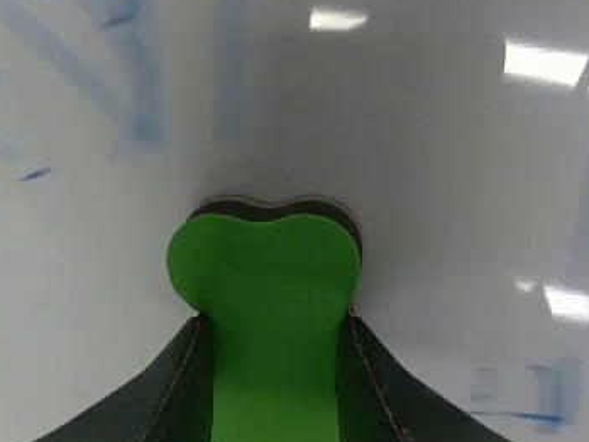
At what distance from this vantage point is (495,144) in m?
0.138

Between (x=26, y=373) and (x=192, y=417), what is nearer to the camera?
(x=192, y=417)

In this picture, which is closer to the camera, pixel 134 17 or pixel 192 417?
pixel 192 417

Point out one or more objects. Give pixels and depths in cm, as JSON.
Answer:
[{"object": "small green eraser block", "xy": [264, 351], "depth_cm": 15.1}]

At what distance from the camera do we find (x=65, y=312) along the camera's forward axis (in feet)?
0.561

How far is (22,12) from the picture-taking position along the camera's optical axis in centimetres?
14.5

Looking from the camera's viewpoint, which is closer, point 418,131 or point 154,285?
point 418,131

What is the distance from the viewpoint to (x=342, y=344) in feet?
0.454

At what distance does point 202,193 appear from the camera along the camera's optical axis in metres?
0.153

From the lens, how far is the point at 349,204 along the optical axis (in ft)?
0.485

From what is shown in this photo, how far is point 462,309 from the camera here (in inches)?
6.00

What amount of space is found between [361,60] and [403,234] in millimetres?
39

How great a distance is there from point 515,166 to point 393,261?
33mm

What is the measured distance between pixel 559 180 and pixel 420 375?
5.6 centimetres

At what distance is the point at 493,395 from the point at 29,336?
122 mm

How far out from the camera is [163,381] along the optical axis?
102mm

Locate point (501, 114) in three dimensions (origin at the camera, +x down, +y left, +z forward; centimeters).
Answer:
(-2.1, -4.2, 13.6)

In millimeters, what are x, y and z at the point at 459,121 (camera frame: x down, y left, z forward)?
(-20, -34, 138)
